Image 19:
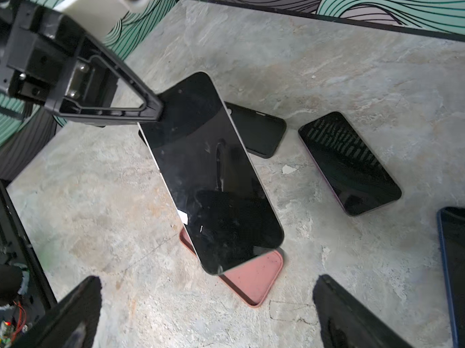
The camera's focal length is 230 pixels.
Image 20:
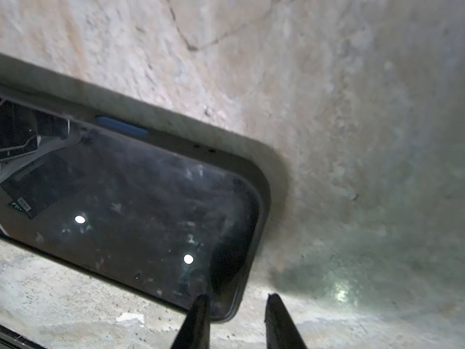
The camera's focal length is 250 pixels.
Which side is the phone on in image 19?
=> right
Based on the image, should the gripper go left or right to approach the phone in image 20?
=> left
